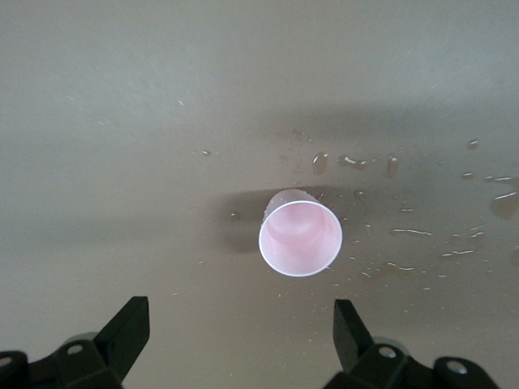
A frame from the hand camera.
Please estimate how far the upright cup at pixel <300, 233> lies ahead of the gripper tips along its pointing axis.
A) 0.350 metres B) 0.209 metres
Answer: B)
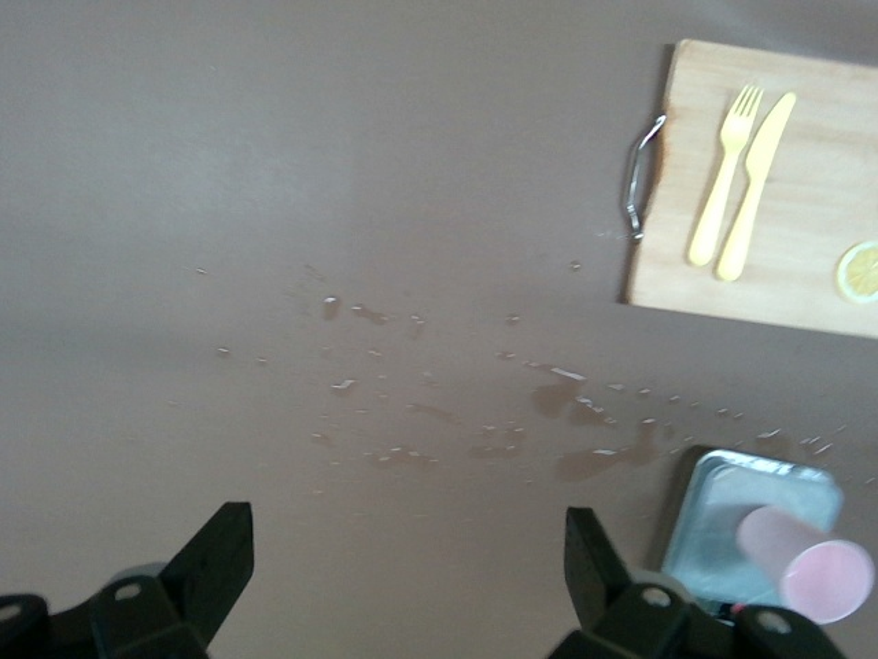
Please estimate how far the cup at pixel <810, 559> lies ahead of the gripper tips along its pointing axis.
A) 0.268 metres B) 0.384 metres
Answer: A)
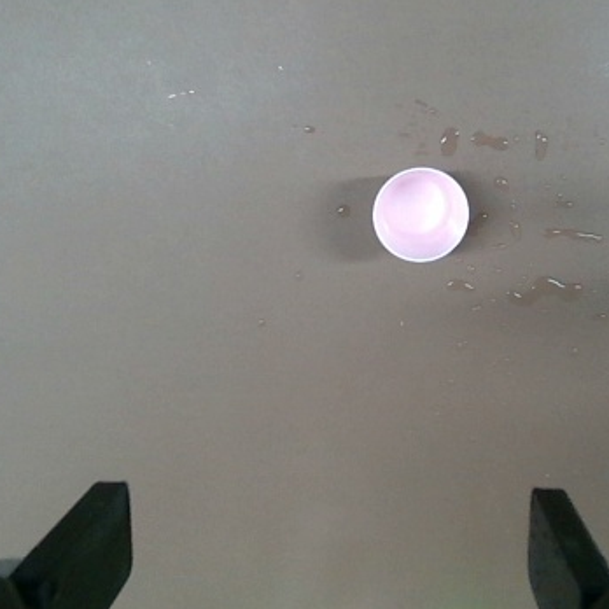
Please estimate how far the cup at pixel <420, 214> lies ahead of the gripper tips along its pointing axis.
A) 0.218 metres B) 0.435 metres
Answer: B)
